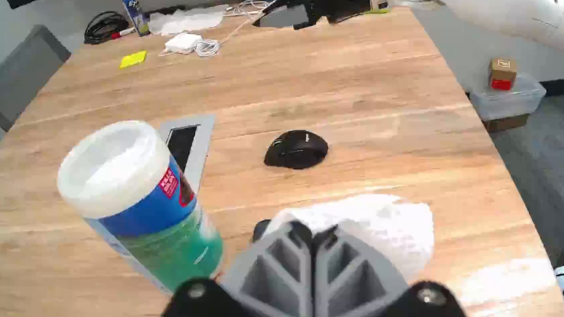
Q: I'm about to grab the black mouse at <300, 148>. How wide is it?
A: 0.065 meters wide.
